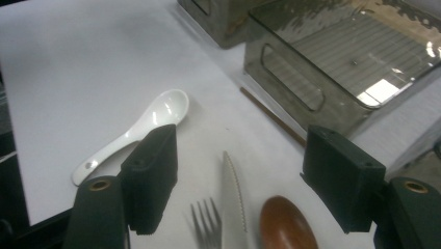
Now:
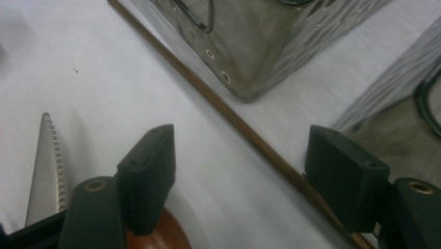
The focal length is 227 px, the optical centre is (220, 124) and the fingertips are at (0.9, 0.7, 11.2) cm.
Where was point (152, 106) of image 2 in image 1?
[273, 151]
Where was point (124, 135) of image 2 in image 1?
[259, 167]
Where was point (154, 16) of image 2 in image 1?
[268, 99]
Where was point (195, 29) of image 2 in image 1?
[307, 112]
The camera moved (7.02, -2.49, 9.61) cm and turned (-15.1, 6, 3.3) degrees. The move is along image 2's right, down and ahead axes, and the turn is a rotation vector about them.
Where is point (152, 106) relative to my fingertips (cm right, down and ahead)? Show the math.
Same point in image 1: (273, 151)
Lens distortion: small
With the camera's turn undone = (273, 151) rotated by (15.1, -6, -3.3) degrees = (248, 88)
Shift in x = 248 - 152 = 96 px
Pixels from centre = 248 - 220 = 28 px
Depth = (focal length × move right - pixels from centre × move ahead) / shift = (227 × 7.02 - 28 × 9.61) / 96 = (1593.54 - 269.08) / 96 = 1324.46 / 96 = 13.8 cm
Right of the camera = (x - centre x) × depth / focal length = (152 - 220) × 13.8 / 227 = -4.1 cm
Down from the camera = (y - centre y) × depth / focal length = (106 - 124) × 13.8 / 227 = -1.1 cm
Offset = (right, down, depth) - fingertips = (-4.1, -1.1, 13.8) - (0.9, 0.7, 11.2) = (-5.0, -1.8, 2.6) cm
Between the fingers? no
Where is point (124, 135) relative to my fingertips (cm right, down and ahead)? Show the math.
Same point in image 1: (259, 167)
Lens distortion: small
With the camera's turn undone = (259, 167) rotated by (15.1, -6, -3.3) degrees = (235, 105)
Shift in x = 235 - 124 = 111 px
Pixels from centre = 235 - 220 = 15 px
Depth = (focal length × move right - pixels from centre × move ahead) / shift = (227 × 7.02 - 15 × 9.61) / 111 = (1593.54 - 144.15) / 111 = 1449.39 / 111 = 13.1 cm
Right of the camera = (x - centre x) × depth / focal length = (124 - 220) × 13.1 / 227 = -5.5 cm
Down from the camera = (y - centre y) × depth / focal length = (135 - 124) × 13.1 / 227 = 0.6 cm
Offset = (right, down, depth) - fingertips = (-5.5, 0.6, 13.1) - (0.9, 0.7, 11.2) = (-6.4, -0.1, 1.9) cm
Between the fingers? no
